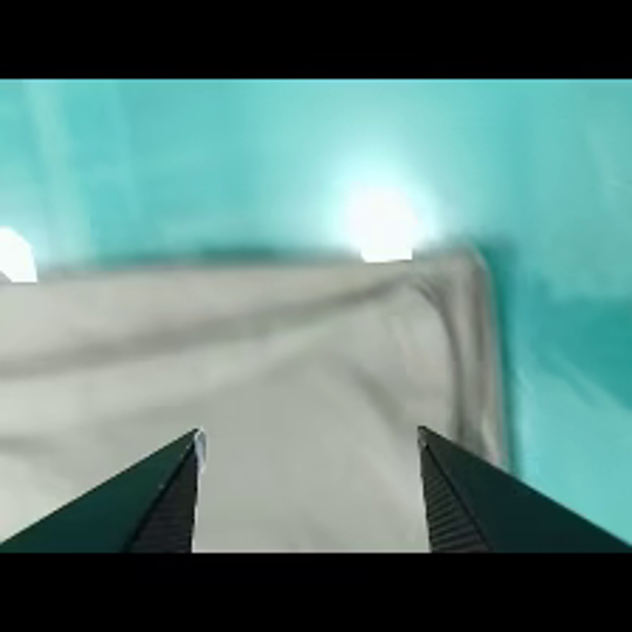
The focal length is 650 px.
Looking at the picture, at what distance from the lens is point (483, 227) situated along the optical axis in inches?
8.08

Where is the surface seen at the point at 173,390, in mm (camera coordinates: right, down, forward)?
(-43, 17, 278)

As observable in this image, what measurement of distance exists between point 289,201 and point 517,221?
79mm

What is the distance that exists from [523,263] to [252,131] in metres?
0.106

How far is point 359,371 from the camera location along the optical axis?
0.770 feet

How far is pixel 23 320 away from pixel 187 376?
0.317 ft

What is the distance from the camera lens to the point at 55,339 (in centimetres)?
30.6

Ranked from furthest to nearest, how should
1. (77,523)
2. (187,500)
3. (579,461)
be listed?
(579,461) → (187,500) → (77,523)

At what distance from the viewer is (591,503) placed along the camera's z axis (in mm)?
208

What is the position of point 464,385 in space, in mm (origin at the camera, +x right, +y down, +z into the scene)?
(64, 12, 219)

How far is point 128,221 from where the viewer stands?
0.893 feet

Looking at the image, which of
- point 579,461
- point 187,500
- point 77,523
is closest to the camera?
point 77,523

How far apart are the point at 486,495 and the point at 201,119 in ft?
0.580

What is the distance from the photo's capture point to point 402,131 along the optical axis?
0.692ft

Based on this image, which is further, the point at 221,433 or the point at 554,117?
the point at 221,433

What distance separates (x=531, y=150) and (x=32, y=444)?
0.265 metres

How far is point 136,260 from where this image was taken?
0.274 m

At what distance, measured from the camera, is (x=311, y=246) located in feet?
0.767

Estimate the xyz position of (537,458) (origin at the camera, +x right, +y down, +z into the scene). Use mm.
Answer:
(87, 35, 213)

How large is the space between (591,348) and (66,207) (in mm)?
218

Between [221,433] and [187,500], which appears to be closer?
[187,500]

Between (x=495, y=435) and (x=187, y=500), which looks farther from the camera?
(x=495, y=435)

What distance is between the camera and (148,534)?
0.121 meters
